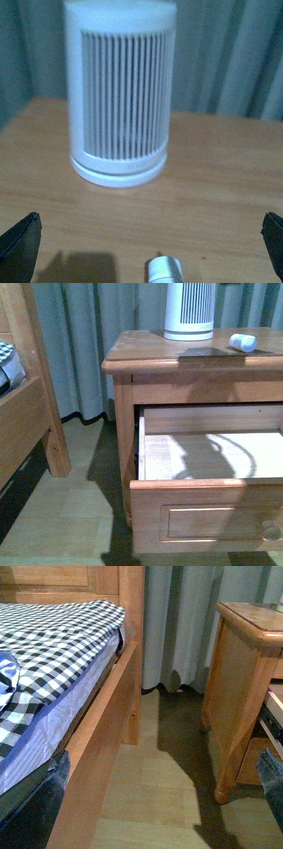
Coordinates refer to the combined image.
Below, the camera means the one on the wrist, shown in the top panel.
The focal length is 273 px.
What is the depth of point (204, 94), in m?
0.577
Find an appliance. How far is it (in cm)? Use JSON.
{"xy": [118, 96], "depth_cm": 25.9}
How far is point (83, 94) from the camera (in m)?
0.267
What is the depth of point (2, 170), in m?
0.328
